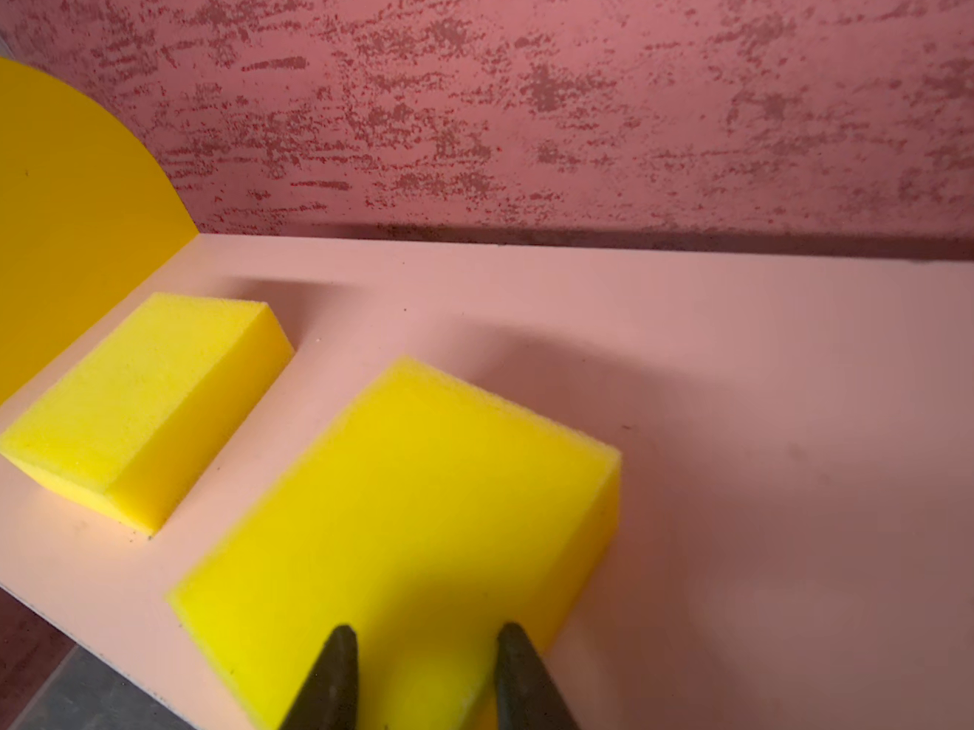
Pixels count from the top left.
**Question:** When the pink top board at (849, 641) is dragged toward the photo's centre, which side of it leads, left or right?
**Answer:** left

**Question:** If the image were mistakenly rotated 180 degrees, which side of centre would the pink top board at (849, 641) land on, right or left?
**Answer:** left

